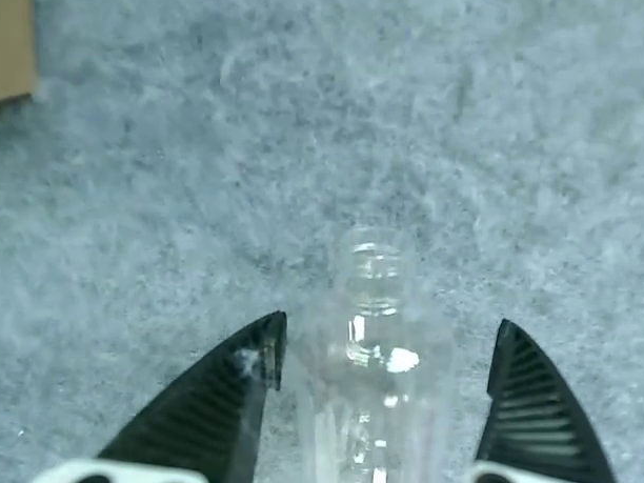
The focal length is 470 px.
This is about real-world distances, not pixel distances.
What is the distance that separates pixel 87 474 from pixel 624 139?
0.133 meters

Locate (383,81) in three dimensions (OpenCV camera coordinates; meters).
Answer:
(0.015, -0.039, 0.114)

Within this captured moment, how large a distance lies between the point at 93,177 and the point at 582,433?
0.414 ft

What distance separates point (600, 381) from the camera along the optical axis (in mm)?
147

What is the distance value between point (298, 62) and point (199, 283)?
0.226 feet

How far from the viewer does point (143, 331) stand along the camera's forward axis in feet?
0.492

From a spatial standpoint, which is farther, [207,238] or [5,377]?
[5,377]

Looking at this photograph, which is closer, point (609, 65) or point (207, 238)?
point (609, 65)

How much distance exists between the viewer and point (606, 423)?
15.4 centimetres

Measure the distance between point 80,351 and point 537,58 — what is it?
15.6 centimetres

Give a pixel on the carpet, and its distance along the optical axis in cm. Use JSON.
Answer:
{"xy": [405, 113], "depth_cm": 11.7}

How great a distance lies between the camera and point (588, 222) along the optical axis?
12.6cm

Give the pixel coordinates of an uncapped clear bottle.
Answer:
(376, 292)

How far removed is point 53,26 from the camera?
11.3cm

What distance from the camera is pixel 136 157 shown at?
12.6cm

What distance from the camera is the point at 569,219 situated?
126 mm

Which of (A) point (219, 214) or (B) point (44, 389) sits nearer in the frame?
(A) point (219, 214)

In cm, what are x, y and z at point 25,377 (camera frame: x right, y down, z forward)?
(-9.9, 4.5, 16.1)

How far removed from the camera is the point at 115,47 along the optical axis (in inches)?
4.51
